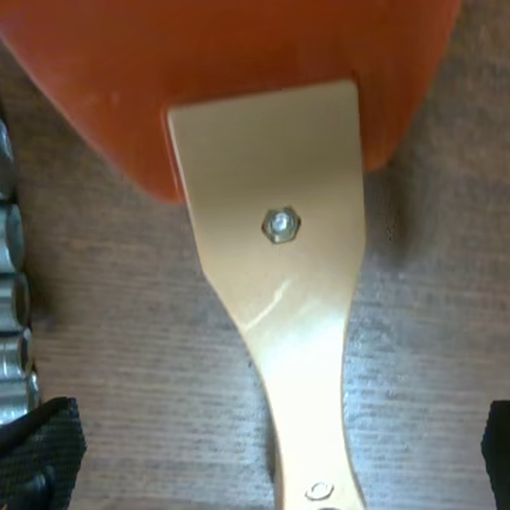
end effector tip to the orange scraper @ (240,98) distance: 64 mm
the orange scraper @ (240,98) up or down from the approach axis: up
